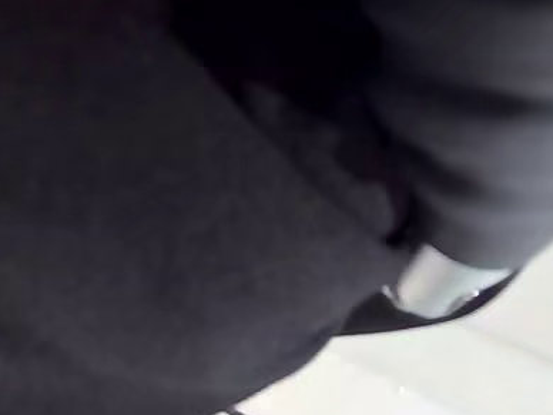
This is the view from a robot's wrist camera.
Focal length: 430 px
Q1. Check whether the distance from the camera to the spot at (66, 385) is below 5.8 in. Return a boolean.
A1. True

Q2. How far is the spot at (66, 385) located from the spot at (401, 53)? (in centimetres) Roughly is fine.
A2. Approx. 6 cm

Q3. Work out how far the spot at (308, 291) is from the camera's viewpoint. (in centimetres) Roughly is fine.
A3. Approx. 7 cm

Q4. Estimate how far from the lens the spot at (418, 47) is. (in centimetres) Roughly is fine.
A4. Approx. 6 cm

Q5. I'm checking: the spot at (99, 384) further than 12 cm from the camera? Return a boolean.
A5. False

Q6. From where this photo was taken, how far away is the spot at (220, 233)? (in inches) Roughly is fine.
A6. Approx. 2 in

